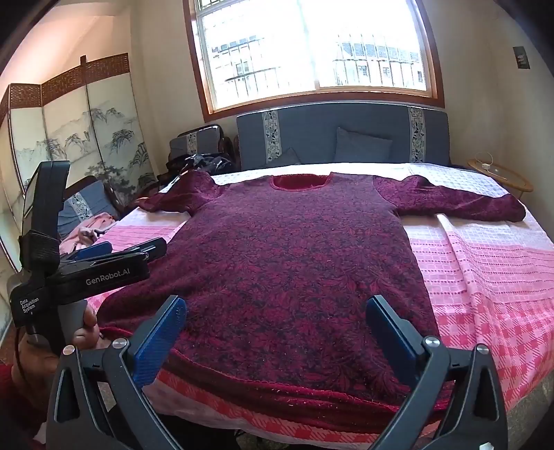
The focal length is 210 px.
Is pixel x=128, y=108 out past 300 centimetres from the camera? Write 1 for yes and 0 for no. 0
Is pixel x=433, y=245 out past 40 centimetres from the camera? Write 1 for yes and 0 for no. 0
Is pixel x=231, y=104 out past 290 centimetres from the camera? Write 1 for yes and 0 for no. 0
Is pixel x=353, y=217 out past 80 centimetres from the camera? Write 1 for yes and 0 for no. 0
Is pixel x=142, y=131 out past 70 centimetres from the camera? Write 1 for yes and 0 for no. 1
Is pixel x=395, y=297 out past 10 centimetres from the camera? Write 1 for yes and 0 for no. 1
